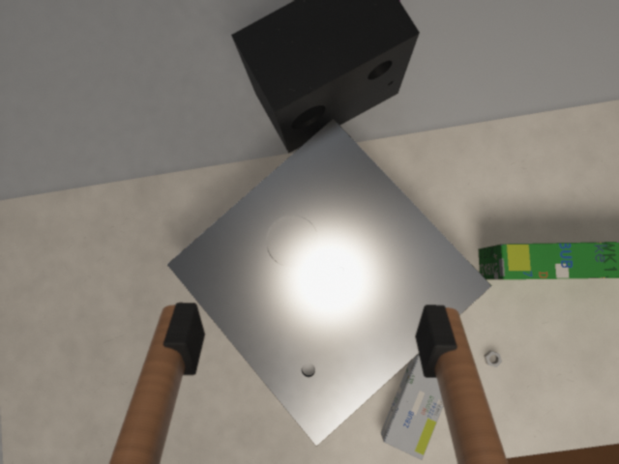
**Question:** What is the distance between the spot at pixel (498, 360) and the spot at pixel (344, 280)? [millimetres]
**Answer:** 165

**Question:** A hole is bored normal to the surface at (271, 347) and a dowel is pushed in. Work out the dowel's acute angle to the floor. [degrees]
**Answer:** 90

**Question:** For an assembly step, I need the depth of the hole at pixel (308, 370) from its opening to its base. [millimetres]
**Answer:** 8

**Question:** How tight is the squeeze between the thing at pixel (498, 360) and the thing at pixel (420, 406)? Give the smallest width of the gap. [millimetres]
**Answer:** 33

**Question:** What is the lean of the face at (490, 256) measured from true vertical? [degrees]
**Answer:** 0

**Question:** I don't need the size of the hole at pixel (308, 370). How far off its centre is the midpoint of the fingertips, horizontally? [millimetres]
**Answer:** 63

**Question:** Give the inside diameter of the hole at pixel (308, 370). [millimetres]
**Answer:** 12

